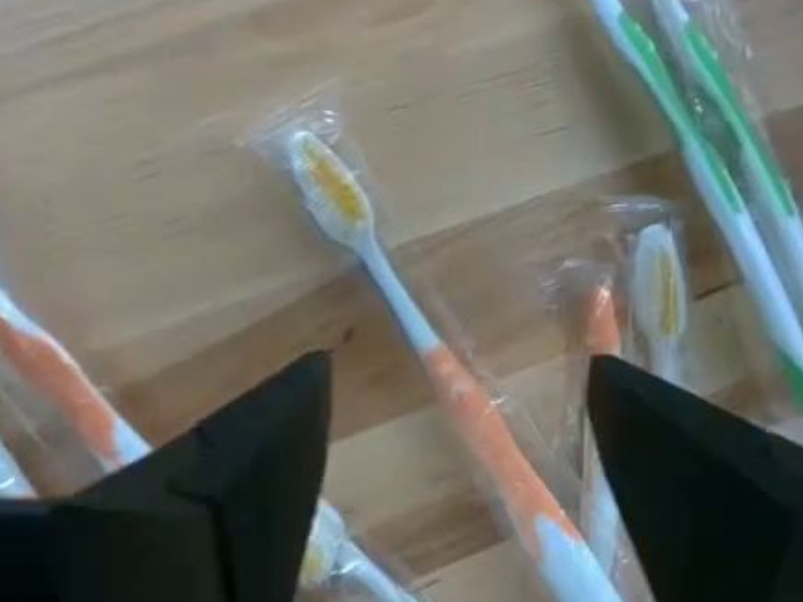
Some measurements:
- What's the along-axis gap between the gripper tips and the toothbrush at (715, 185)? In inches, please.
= 2.8
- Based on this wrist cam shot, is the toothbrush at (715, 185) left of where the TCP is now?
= No.
